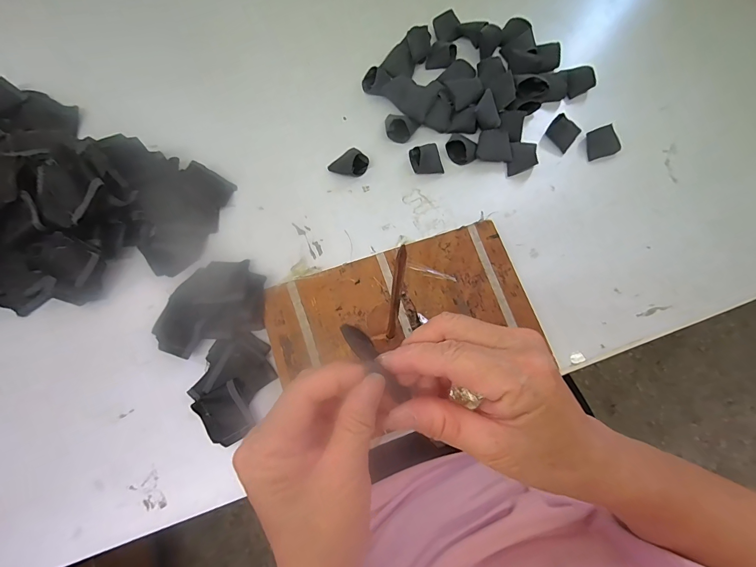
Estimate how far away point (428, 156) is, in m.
0.414
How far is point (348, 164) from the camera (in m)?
0.415
